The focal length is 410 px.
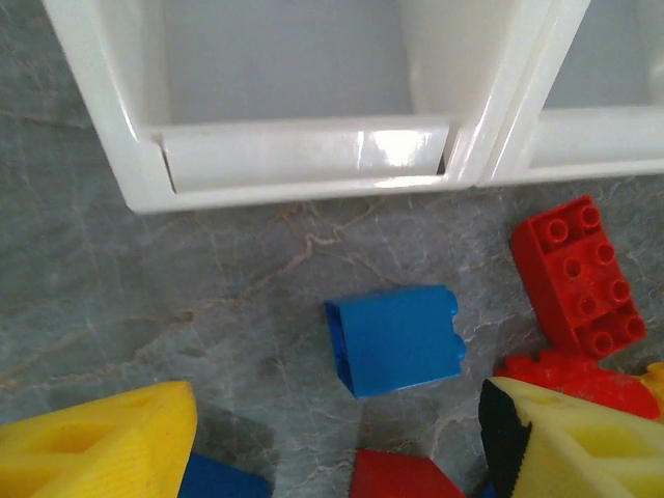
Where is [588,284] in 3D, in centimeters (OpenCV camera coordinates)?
(10.6, 1.4, 16.3)

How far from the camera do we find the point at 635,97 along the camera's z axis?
0.193 meters

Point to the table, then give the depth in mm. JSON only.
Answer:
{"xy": [156, 291], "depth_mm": 156}

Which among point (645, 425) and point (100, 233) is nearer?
point (645, 425)

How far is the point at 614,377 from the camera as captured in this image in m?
0.150

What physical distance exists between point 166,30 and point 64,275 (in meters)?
0.103

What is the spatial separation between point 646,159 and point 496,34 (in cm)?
9.2

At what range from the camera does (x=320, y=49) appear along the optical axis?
170mm

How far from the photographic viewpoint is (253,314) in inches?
6.33

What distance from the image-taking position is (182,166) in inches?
4.83

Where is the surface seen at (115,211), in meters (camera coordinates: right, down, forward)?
(-0.081, -0.015, 0.156)

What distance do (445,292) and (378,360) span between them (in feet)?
0.109

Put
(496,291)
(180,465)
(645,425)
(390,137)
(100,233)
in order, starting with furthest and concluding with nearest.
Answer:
(496,291) → (100,233) → (390,137) → (180,465) → (645,425)

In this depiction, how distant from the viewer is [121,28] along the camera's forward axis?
10.5 centimetres

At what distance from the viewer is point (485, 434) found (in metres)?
0.090

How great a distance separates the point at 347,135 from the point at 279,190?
0.028m

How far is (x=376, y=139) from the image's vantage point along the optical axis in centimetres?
12.9

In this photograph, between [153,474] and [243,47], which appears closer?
[153,474]
